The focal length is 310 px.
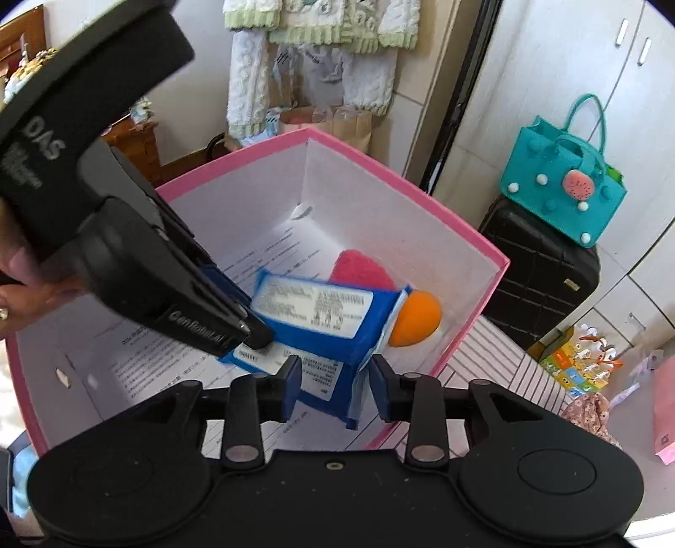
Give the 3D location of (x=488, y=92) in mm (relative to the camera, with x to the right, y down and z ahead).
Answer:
(431, -561, 666)

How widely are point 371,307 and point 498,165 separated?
877mm

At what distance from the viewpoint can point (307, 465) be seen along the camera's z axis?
0.055 meters

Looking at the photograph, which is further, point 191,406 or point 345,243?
point 345,243

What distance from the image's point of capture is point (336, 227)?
307 millimetres

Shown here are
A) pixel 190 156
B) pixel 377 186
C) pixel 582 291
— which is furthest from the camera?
pixel 190 156

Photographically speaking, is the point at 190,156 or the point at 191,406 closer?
the point at 191,406

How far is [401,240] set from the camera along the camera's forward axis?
0.839 feet

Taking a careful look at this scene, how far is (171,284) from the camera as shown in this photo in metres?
0.091

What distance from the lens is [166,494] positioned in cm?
4.1

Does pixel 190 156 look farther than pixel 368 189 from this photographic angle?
Yes

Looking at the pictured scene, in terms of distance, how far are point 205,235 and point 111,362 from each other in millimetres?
138

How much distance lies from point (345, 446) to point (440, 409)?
0.159 meters

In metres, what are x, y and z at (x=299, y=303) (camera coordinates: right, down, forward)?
(-0.021, 0.006, 0.197)

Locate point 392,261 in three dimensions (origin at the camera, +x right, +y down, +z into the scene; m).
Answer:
(0.052, -0.028, 0.276)

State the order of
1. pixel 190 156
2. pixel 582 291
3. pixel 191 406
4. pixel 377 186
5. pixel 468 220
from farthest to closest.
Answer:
pixel 190 156
pixel 468 220
pixel 582 291
pixel 377 186
pixel 191 406

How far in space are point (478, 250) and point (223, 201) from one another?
0.201 m

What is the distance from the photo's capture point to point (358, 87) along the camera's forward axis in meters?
0.919

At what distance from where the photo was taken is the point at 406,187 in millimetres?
225

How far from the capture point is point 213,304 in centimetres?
11.7

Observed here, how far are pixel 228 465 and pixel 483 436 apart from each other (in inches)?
2.26

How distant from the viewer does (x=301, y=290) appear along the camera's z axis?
0.203 meters

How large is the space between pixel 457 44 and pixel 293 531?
3.872 ft
